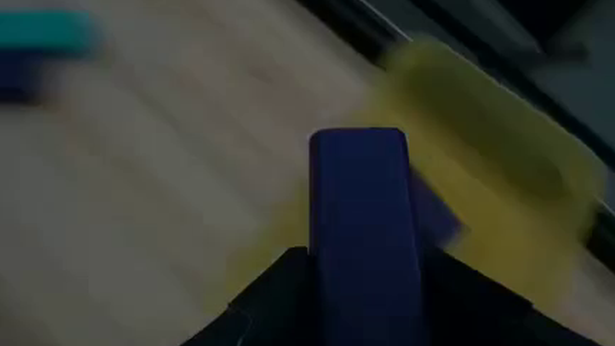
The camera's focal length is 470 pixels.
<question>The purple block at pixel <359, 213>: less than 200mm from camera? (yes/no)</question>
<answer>Yes</answer>
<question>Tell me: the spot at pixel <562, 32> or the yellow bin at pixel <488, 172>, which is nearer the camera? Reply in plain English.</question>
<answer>When the spot at pixel <562, 32> and the yellow bin at pixel <488, 172> are compared by distance to the camera, the closer is the yellow bin at pixel <488, 172>.</answer>
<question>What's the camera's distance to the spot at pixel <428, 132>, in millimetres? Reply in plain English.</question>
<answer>The distance from the camera to the spot at pixel <428, 132> comes out to 300mm.</answer>
